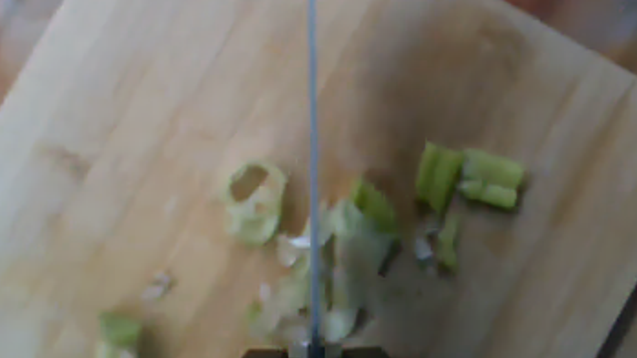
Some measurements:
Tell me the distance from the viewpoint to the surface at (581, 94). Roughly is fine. 29 centimeters
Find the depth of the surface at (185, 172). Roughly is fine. 28 centimeters
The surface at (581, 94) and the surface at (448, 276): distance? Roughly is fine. 8 centimeters
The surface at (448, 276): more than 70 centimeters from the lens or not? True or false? False
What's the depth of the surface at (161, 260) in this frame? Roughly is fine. 28 centimeters
